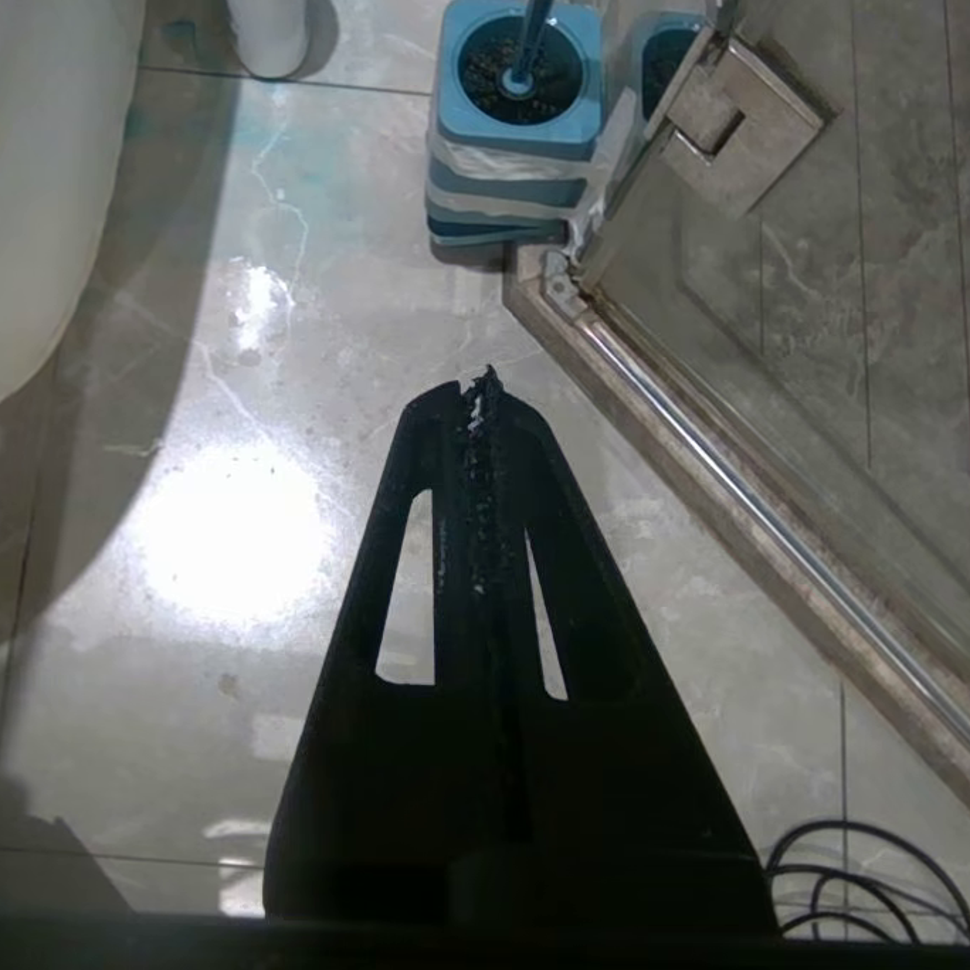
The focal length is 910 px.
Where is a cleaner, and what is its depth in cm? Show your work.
Pixel: (263, 7)
Edge pixels: (230, 15), (306, 9)
Size in the image = sqrt((306 - 230)^2 + (15 - 9)^2) = 76 px
Actual size ≈ 5.7 cm
Distance = focal length * actual size / size in the image = 910 * 5.7 / 76 = 68.2 cm
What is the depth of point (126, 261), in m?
0.686
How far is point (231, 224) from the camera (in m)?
0.693
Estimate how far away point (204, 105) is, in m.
0.718
